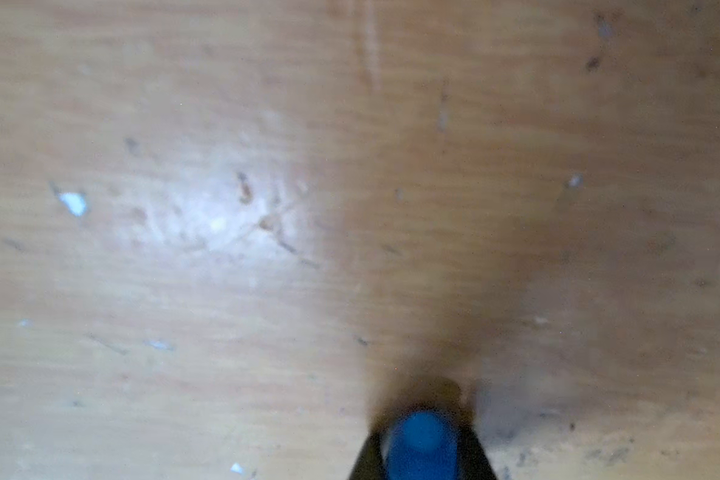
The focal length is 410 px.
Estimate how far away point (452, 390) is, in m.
0.079
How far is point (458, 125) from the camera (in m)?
0.053
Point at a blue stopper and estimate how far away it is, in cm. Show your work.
Location: (421, 440)
Endpoints: (386, 474), (456, 474)
Size in pixels = 456 − 386 = 70 px
Actual size ≈ 1.3 cm
Distance from the camera = focal length × actual size / size in pixels = 410 × 1.3 / 70 = 7.6 cm
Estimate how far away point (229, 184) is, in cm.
5.7
